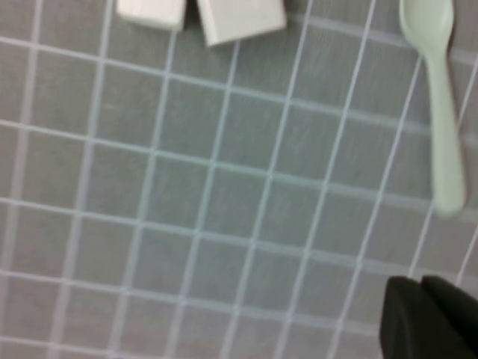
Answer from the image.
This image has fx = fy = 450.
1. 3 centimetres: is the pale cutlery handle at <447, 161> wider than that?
nope
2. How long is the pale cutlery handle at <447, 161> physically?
11.0 centimetres
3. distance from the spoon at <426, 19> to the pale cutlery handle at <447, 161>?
9.5 centimetres
